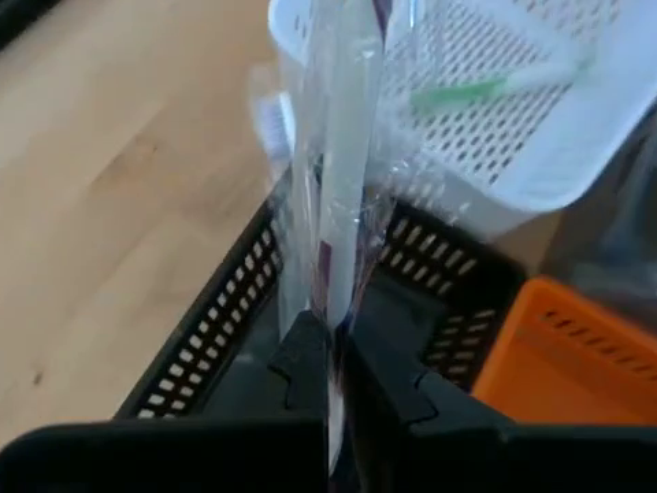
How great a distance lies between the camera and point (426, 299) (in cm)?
23.0

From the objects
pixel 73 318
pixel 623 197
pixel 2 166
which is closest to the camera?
pixel 73 318

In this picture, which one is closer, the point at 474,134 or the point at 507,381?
the point at 507,381

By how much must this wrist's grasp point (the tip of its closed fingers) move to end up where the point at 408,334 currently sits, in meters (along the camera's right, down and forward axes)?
(0.039, 0.024, 0.117)

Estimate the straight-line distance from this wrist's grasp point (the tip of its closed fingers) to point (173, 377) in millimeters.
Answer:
94

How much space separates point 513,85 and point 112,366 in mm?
278

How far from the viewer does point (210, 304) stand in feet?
0.568

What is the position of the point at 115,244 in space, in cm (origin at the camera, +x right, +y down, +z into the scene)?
(-11.4, -0.1, 22.8)

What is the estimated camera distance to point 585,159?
19.1 centimetres

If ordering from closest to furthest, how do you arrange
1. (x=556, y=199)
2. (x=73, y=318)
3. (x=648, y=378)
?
(x=556, y=199) < (x=648, y=378) < (x=73, y=318)

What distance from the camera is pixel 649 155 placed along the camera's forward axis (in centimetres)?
27.1

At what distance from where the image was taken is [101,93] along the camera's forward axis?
25.6cm

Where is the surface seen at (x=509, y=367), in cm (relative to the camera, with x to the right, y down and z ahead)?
(8.8, 5.9, 22.3)

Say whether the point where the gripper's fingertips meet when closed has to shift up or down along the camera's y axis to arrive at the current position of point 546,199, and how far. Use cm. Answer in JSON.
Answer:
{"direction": "up", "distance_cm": 3.7}

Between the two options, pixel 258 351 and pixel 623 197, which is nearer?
pixel 258 351

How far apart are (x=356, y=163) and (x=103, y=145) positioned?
0.207 metres

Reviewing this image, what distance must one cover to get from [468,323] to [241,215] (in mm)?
127

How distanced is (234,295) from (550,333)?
0.141 m

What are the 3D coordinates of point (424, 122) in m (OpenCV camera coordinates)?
(0.055, -0.072, 0.263)

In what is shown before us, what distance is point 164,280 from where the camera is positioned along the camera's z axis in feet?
0.735

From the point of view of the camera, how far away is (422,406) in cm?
6.4

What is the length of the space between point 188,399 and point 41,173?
154 mm

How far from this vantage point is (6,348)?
20.5 centimetres

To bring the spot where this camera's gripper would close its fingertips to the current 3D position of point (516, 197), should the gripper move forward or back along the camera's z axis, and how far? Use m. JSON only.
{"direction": "forward", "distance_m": 0.055}

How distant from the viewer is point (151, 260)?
0.743 ft

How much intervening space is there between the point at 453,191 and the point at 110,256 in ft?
0.568
